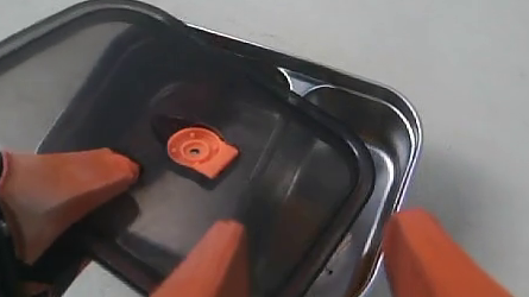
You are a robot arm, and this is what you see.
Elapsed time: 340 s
Input: What is the remaining forward travel for the fingers to reach the box at (398,139)? Use millimeters.
Output: 254 millimetres
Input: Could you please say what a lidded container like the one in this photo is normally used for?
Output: Storing or carrying food
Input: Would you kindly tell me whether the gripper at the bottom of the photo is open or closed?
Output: It looks open, as its two fingers are apart.
Input: Should the hand be moved left or right to match up with the box at (398,139)?
Output: right
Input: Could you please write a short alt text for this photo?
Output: A dark lid with an orange round fitting rests askew on a shiny metal container, with orange gripper fingers nearby.
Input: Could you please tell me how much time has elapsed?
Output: The elapsed time is 340 seconds.
